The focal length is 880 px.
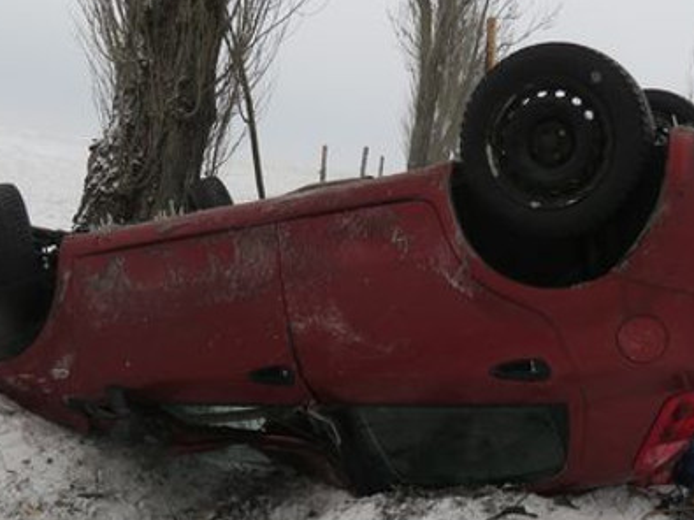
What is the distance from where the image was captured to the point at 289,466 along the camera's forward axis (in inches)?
135

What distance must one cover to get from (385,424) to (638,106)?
1.27 meters

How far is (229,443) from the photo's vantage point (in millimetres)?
3341

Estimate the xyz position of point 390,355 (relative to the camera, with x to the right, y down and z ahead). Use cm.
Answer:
(14, 31, 279)

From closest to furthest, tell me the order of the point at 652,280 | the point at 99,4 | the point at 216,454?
the point at 652,280, the point at 216,454, the point at 99,4

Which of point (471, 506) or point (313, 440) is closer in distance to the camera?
point (471, 506)

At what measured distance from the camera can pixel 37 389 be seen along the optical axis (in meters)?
3.46

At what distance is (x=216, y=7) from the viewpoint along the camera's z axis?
6.63 meters

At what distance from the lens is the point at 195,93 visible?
21.5 ft

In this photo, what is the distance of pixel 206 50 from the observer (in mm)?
6583

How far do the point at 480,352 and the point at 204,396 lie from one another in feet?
3.44

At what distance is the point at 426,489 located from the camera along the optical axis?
2.88 m

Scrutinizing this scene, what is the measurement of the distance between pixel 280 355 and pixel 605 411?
1.07 m

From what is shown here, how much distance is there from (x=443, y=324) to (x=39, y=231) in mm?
1938

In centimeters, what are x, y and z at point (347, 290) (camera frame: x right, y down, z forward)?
(0, 10, 281)

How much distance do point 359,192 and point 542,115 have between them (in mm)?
624

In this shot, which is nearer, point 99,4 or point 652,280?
point 652,280

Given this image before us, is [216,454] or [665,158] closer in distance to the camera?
[665,158]

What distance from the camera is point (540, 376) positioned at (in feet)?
8.68

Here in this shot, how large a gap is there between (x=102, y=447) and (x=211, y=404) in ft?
2.06

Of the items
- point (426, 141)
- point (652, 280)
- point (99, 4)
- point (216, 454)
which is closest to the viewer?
point (652, 280)

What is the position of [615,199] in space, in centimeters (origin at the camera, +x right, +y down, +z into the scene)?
(76, -17, 247)

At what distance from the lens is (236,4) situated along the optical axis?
7.73 meters
